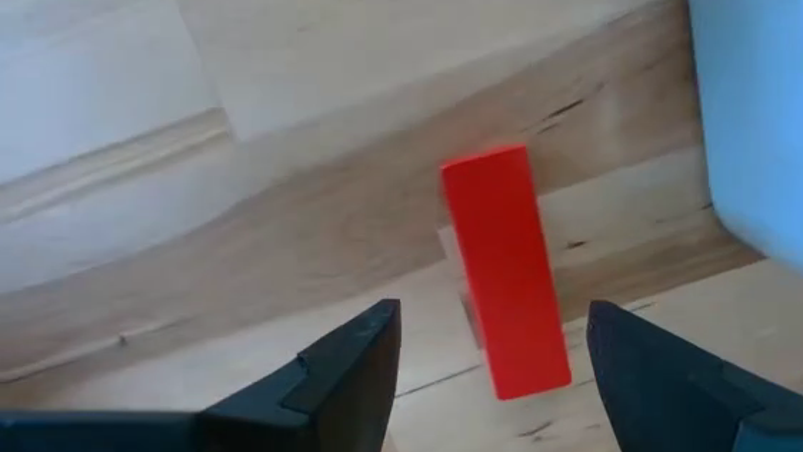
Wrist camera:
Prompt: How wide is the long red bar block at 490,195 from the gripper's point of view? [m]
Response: 0.024

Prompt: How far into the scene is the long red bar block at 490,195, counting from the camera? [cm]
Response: 13.1

